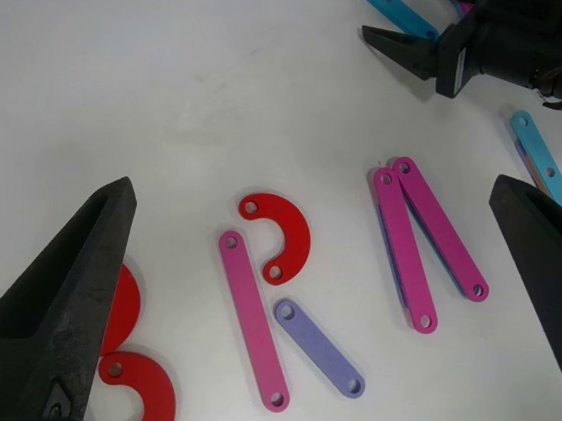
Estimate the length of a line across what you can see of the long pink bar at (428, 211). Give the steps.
True size ≈ 13.0 cm
Edge pixels: (397, 159), (482, 301)
Apparent size = √((482 - 397)² + (301 - 159)²) = 165 px
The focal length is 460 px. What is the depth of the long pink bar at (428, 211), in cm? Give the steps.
Distance from the camera = focal length · true size / apparent size = 460 · 13.0 / 165 = 36.2 cm
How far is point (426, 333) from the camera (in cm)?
35.3
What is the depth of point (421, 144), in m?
0.387
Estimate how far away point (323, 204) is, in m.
0.356
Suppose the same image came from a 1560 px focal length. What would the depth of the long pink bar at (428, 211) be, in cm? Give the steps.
Distance from the camera = focal length · true size / apparent size = 1560 · 13.0 / 165 = 122.9 cm
